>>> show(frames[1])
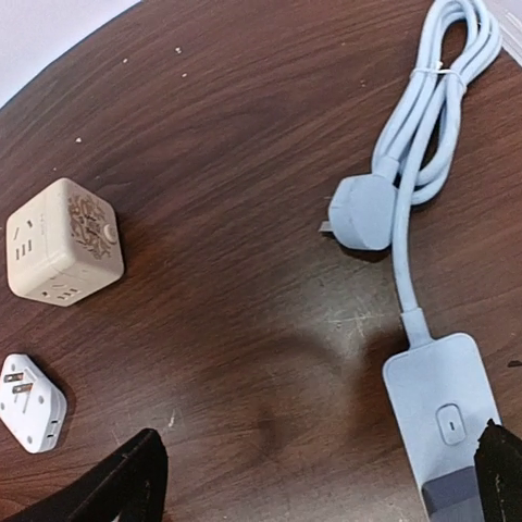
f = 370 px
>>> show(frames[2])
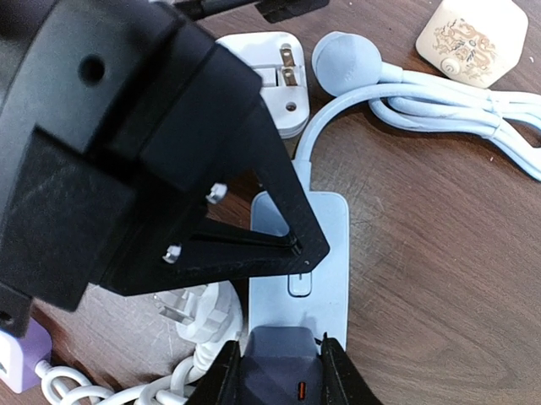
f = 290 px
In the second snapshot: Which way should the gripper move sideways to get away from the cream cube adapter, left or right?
Left
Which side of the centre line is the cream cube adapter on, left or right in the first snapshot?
Left
